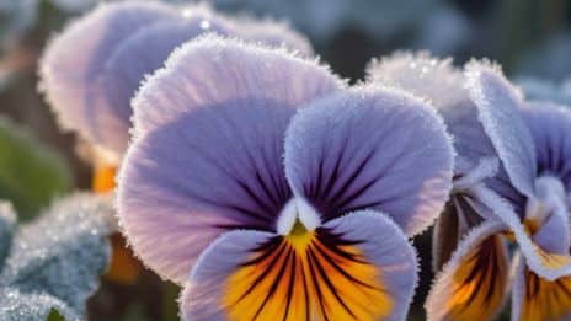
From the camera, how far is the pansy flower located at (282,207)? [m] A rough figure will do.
About 0.29 meters.

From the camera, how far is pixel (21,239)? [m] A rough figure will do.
About 0.34 meters.

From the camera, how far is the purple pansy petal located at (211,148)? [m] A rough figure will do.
About 0.29 meters.

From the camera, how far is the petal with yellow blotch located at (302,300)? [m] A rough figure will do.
About 0.29 meters.

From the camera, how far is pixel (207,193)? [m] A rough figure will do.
About 0.29 meters.

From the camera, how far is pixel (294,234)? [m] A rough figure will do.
About 0.29 meters.

